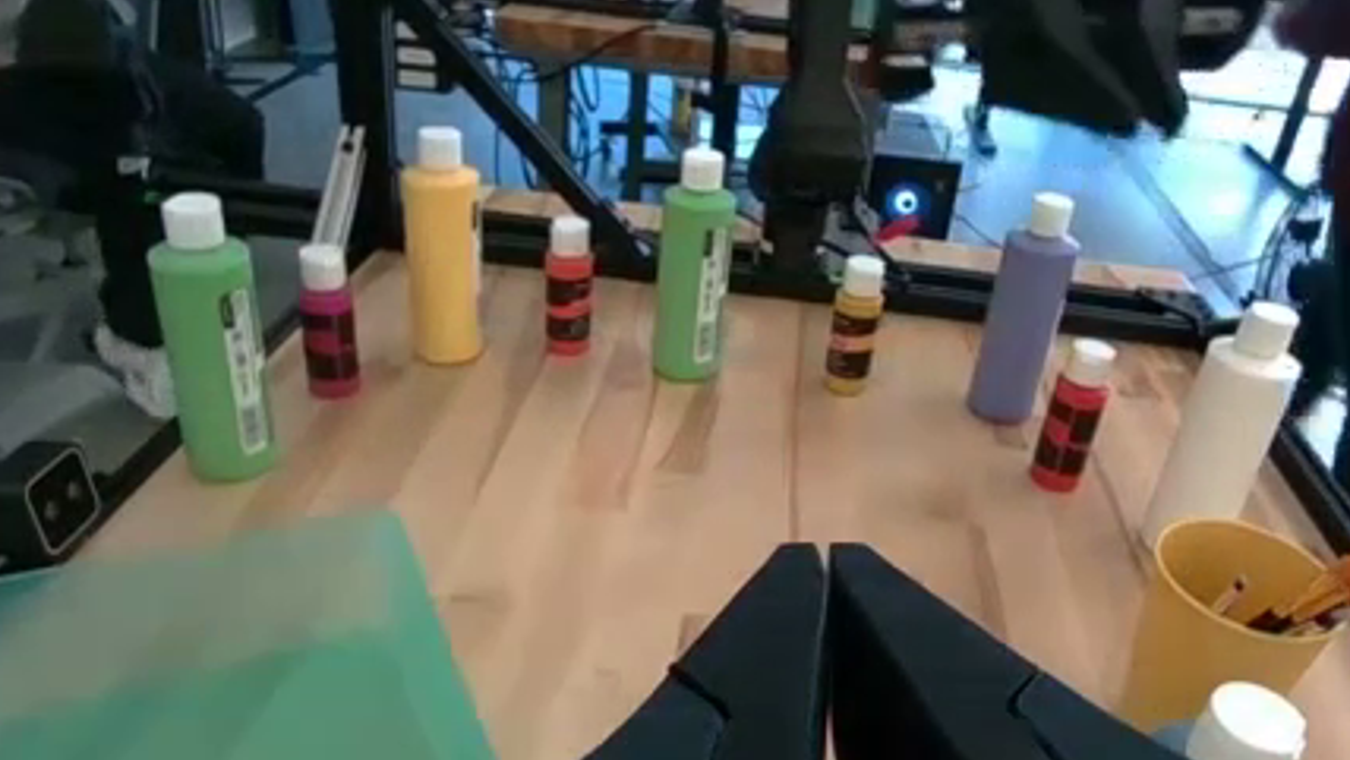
<question>Consider two claims. First: the yellow bottle at (443, 181) is farther from the lens than the yellow cup. Second: the yellow cup is farther from the lens than the yellow bottle at (443, 181). Which one is correct, the first claim or the second claim?
A: the second claim
B: the first claim</question>
<answer>B</answer>
<question>If the yellow cup rolls and bumps the yellow bottle at (443, 181), does the yellow bottle at (443, 181) get pushed right or left as the camera sees it?
A: left
B: right</question>
<answer>A</answer>
<question>Adding atmospheric haze in post, where far objects fade toward gray, which of the yellow cup or the yellow bottle at (443, 181) would keep more of its original color?
A: the yellow cup
B: the yellow bottle</question>
<answer>A</answer>
<question>In this photo, which edge of the yellow bottle at (443, 181) faces toward the green bottle at (203, 275): right or left?
A: left
B: right</question>
<answer>A</answer>
<question>If y coordinates were measured upward from the bottom edge of the photo, which of the yellow cup or the yellow bottle at (443, 181) would have the smaller y?
A: the yellow cup
B: the yellow bottle</question>
<answer>A</answer>
<question>Cutting the photo along a vertical line between the yellow cup and the green bottle at (203, 275), which half, left or right, would the green bottle at (203, 275) end up in?
A: right
B: left</question>
<answer>B</answer>
